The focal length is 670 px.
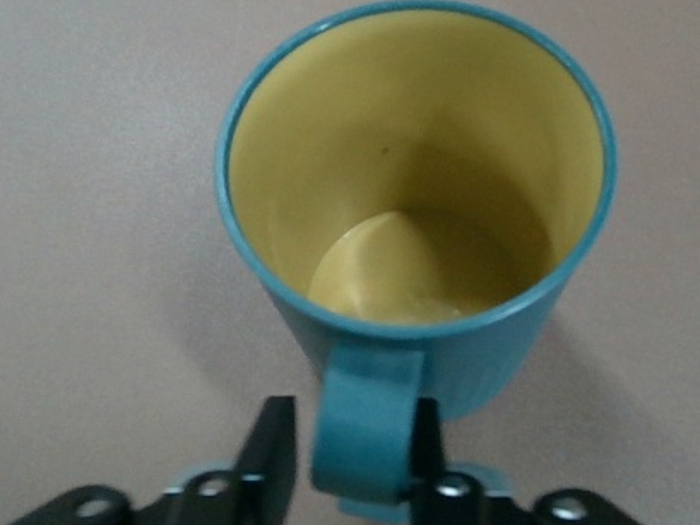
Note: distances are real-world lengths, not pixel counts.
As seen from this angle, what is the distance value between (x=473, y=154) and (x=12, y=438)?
6.56 inches

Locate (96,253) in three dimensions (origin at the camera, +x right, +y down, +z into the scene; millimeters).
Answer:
(-89, -4, 241)

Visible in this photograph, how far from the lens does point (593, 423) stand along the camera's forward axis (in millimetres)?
200

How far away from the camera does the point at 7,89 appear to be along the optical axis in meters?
0.28

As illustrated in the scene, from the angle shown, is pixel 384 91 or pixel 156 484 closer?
pixel 384 91

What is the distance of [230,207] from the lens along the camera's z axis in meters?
0.13

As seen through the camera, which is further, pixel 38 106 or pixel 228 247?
pixel 38 106

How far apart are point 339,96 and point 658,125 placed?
0.14 m

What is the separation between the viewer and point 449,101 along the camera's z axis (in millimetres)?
179

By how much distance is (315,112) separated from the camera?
0.17 metres

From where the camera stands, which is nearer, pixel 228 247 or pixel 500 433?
pixel 500 433

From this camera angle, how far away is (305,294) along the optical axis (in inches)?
8.71

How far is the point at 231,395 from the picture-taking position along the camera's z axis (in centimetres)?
21.5

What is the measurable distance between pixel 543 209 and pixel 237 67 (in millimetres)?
149

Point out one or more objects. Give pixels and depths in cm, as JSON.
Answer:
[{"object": "cup", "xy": [418, 206], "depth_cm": 23.3}]

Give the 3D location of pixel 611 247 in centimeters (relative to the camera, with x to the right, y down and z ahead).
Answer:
(9.0, -0.5, 22.3)

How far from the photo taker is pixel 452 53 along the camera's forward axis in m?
0.16

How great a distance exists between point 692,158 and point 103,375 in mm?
219
